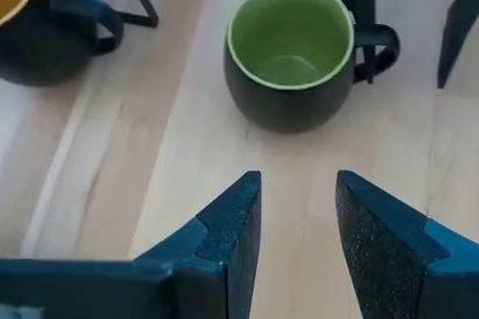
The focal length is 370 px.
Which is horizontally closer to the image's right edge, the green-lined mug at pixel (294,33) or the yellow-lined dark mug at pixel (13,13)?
the green-lined mug

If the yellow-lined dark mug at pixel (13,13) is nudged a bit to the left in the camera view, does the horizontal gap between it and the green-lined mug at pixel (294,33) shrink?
no

